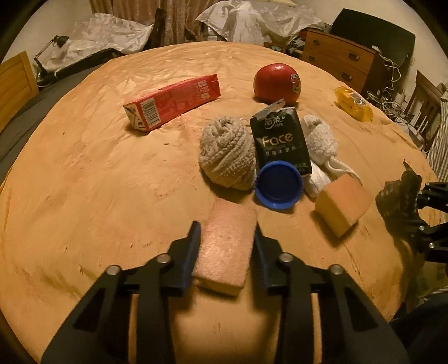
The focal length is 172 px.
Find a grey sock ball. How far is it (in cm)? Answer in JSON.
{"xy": [227, 156], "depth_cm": 12.0}
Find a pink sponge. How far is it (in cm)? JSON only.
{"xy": [227, 241], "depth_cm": 9.5}
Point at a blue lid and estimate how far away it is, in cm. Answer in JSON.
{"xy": [277, 184], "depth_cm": 13.2}
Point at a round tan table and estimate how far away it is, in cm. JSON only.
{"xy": [84, 182], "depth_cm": 12.9}
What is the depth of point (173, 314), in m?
0.078
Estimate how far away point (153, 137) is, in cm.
17.1
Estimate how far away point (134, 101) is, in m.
0.154
